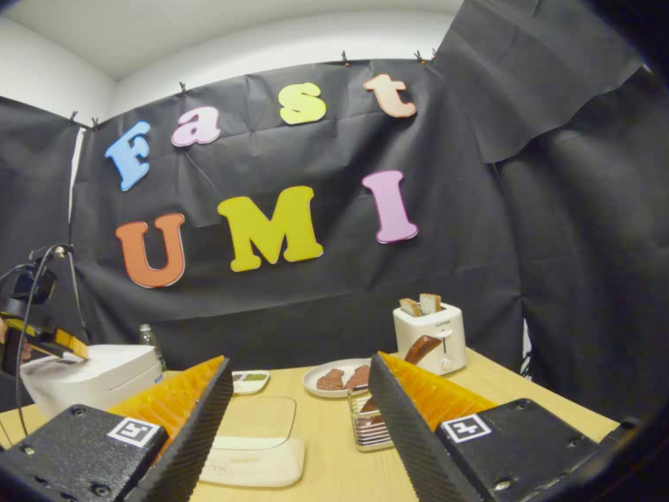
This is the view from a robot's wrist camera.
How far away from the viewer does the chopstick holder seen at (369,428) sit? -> 314 millimeters.
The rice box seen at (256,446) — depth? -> 346 millimeters.
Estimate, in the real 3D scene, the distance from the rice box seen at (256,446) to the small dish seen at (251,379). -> 335 millimeters.
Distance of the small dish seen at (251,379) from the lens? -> 665 millimeters.
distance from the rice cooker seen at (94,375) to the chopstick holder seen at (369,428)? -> 429 millimeters.
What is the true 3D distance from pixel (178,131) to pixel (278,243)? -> 740 millimeters.
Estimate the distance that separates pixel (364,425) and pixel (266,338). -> 740 millimeters.
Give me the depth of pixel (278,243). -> 1018 millimeters.
